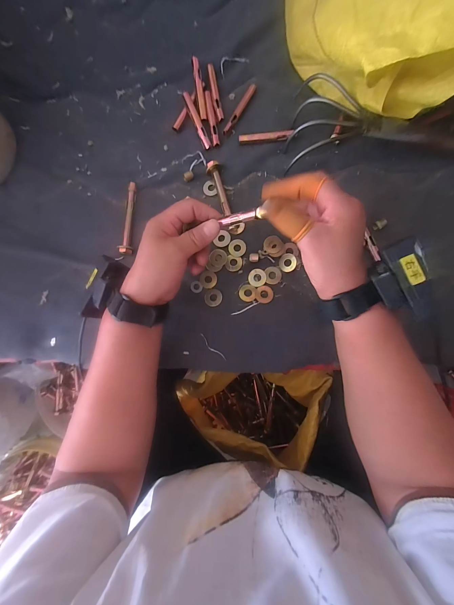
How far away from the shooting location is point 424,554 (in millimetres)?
182

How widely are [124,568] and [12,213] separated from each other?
458 millimetres

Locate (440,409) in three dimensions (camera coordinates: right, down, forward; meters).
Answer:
(0.197, 0.098, 0.227)

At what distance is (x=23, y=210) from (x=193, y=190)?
0.263m

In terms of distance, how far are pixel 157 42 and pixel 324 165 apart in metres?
0.330

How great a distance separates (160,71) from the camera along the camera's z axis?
382 mm

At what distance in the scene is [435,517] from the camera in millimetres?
195

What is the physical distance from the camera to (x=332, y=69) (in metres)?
0.322

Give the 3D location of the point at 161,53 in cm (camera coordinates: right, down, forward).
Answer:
(-10.3, -39.1, 38.6)

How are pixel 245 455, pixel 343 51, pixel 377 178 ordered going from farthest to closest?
pixel 245 455, pixel 377 178, pixel 343 51

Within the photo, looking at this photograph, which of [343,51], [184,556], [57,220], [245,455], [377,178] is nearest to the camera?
[184,556]

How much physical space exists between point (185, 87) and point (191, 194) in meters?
0.172

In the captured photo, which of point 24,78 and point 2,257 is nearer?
point 2,257

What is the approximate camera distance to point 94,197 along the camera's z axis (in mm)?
380

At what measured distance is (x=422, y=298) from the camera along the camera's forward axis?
0.663 ft

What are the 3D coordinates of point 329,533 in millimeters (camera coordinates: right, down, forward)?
(86, 194, 207)

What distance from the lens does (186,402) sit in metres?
0.495

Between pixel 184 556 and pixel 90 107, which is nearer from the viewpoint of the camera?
pixel 184 556

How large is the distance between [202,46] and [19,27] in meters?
0.322

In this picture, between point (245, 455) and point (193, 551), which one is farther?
point (245, 455)

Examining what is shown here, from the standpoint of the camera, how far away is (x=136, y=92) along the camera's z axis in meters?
0.383

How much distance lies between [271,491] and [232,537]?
5.9cm

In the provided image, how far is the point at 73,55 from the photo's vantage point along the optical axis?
0.405 meters
